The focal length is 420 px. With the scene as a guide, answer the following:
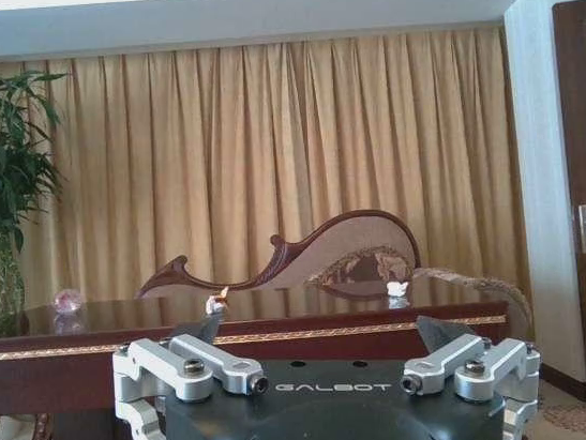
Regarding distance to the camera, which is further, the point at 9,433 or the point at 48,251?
the point at 48,251

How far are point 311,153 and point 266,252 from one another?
0.771 m

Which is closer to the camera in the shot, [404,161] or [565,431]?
[565,431]

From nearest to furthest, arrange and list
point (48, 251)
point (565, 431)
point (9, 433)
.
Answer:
point (565, 431) < point (9, 433) < point (48, 251)

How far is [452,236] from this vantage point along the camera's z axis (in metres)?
2.981

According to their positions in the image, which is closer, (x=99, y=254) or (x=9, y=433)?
(x=9, y=433)

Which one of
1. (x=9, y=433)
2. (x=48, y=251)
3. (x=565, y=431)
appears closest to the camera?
(x=565, y=431)

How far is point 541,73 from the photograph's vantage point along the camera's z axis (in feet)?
7.472

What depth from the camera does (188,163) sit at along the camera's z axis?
298.2 centimetres

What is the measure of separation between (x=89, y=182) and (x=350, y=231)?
6.186 ft

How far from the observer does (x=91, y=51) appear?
115.47 inches

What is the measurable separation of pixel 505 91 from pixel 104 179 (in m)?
2.932

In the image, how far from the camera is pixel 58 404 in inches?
31.98

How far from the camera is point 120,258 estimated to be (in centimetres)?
294.9

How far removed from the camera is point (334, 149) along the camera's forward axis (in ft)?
9.809

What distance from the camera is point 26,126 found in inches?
104.14

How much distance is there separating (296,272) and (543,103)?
1650mm

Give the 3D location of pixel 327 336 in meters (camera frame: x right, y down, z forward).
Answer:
(0.065, 0.222, 0.792)

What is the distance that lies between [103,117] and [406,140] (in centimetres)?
216.0

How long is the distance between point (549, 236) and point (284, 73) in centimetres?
198.7

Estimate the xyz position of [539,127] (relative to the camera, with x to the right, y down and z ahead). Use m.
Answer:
(1.386, -0.519, 2.333)

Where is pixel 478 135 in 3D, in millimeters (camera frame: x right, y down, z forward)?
(1341, -613, 3016)

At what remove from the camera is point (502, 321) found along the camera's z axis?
0.779 metres
